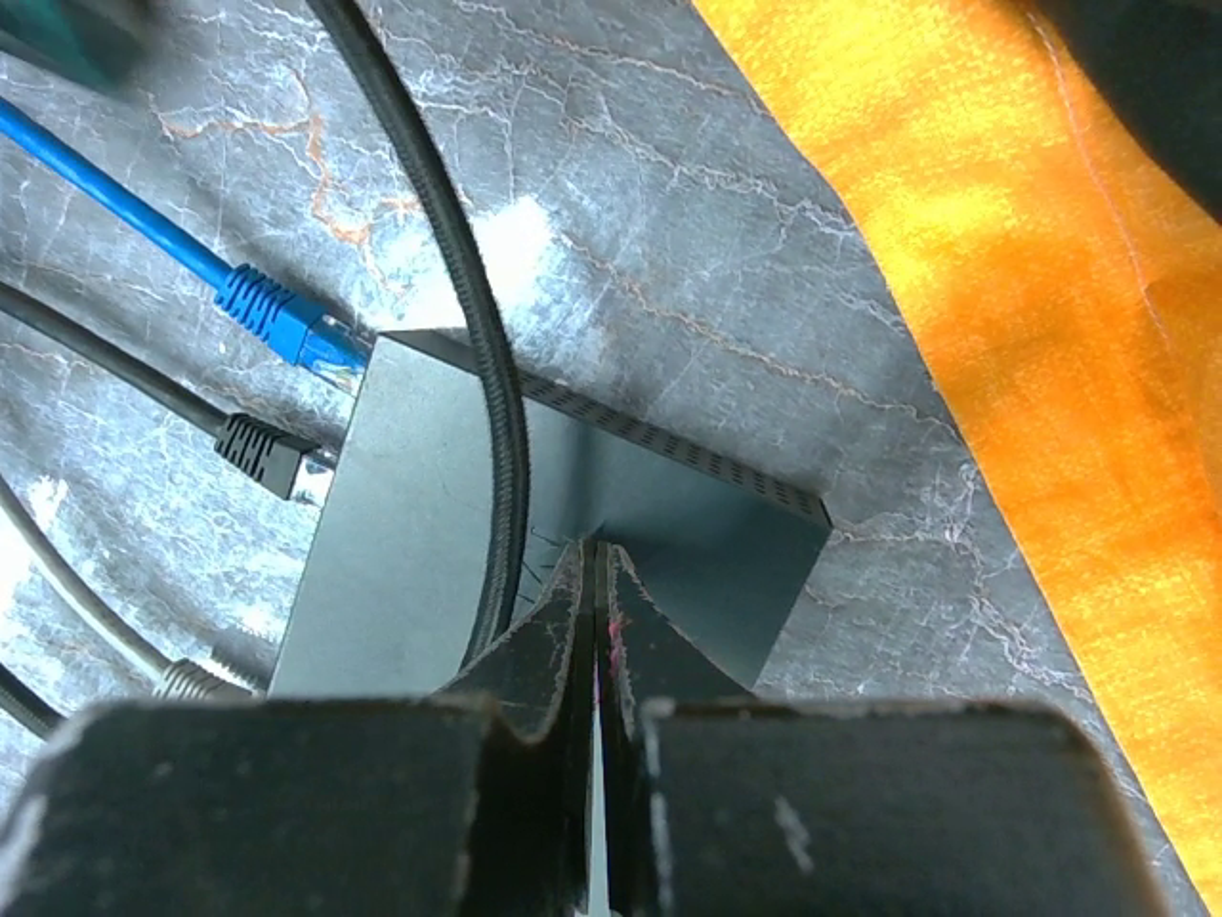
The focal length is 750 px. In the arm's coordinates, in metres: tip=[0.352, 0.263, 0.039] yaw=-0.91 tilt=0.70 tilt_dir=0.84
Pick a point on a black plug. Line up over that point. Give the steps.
Black plug: pixel (270, 453)
Spot straight below the gripper: (617, 526)
Offset right in the picture: about -0.079 m
Offset up in the picture: about 0.019 m
Picture right, in the arm's axes = (cos(yaw), sin(yaw)) = (cos(-0.91), sin(-0.91)) = (0.614, -0.790)
Picture up, in the arm's axes = (-sin(yaw), cos(yaw)) = (0.790, 0.614)
Move = offset right * picture right + offset up * picture up = -0.079 * (0.614, -0.790) + 0.019 * (0.790, 0.614) = (-0.033, 0.074) m
Target = tip + move = (0.352, 0.263) + (-0.033, 0.074) = (0.319, 0.337) m
Distance to move = sqrt((-0.033)^2 + 0.074^2) = 0.081 m
Lined up before moving (within 0.02 m)? 0.081 >= 0.02, so no
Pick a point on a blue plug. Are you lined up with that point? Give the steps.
Blue plug: pixel (287, 329)
Spot straight below the gripper: (617, 526)
Offset right in the picture: about -0.072 m
Offset up in the picture: about 0.047 m
Picture right, in the arm's axes = (cos(yaw), sin(yaw)) = (cos(-0.91), sin(-0.91)) = (0.614, -0.790)
Picture up, in the arm's axes = (-sin(yaw), cos(yaw)) = (0.790, 0.614)
Move = offset right * picture right + offset up * picture up = -0.072 * (0.614, -0.790) + 0.047 * (0.790, 0.614) = (-0.007, 0.086) m
Target = tip + move = (0.352, 0.263) + (-0.007, 0.086) = (0.345, 0.349) m
Distance to move = sqrt((-0.007)^2 + 0.086^2) = 0.086 m
Lined up (within 0.02 m)? 0.086 >= 0.02, so no
